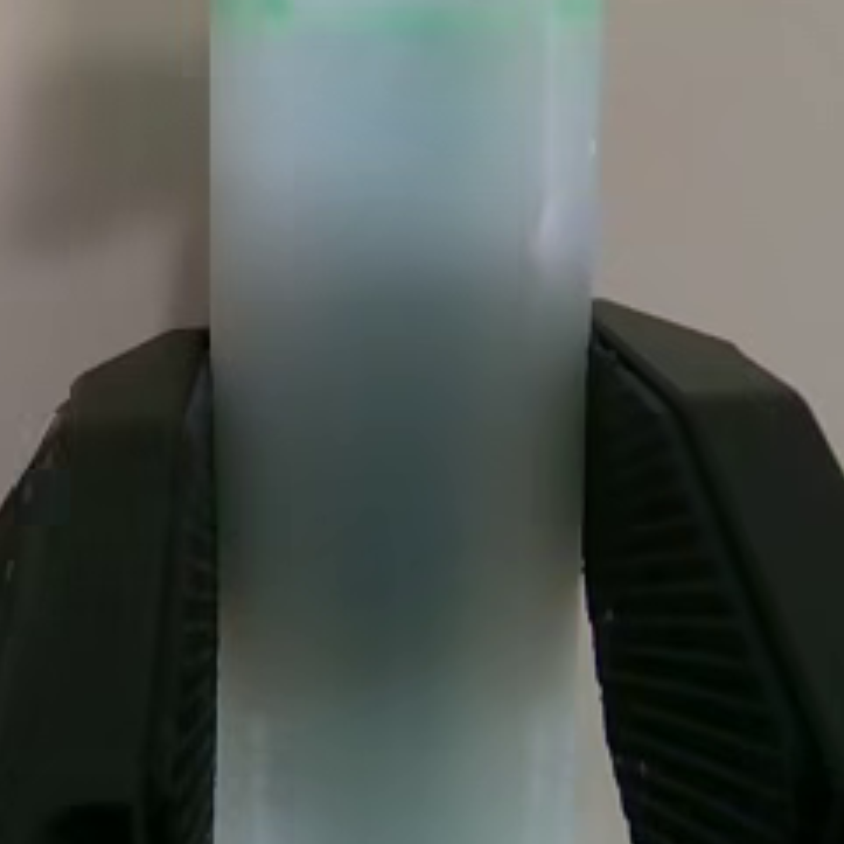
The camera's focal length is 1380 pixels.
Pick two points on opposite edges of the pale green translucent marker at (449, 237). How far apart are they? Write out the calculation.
Real size ~ 2.4 cm
Edge pixels: (215, 235), (593, 239)
Size in pixels = sqrt((593 - 215)**2 + (239 - 235)**2) = 378 px
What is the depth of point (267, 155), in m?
0.084
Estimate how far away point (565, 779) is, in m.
0.093
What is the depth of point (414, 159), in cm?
8.2
